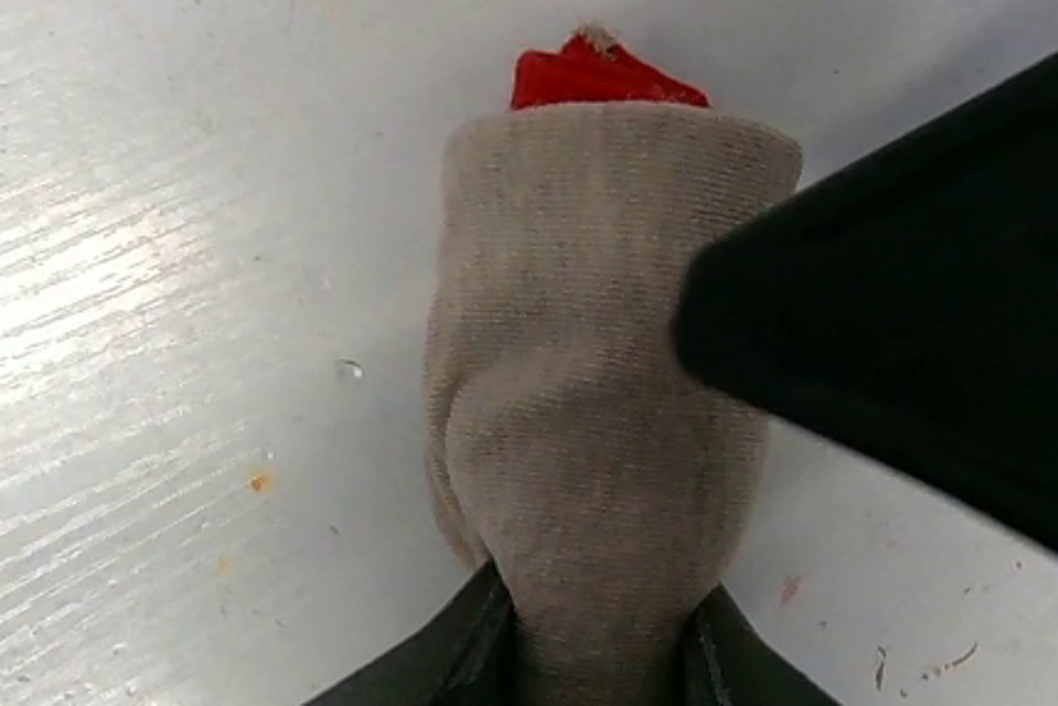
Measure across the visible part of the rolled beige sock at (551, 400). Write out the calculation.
True span ≈ 4.5 cm
Endpoints: (423, 383), (767, 429)
Apparent span = sqrt((767 - 423)^2 + (429 - 383)^2) = 347 px
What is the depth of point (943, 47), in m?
0.166
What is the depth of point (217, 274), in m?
0.139
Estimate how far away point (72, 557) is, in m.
0.141
